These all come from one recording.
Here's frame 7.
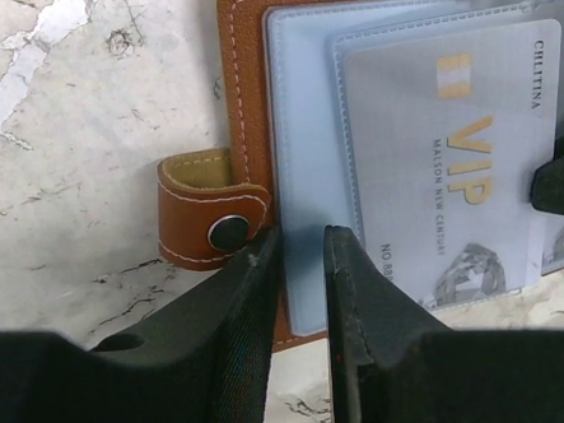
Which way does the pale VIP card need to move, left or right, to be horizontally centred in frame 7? left
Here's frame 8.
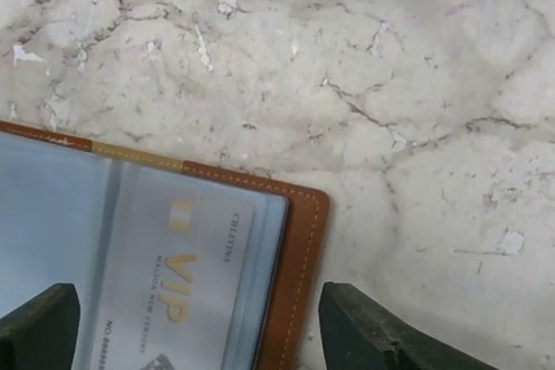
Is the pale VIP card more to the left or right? left
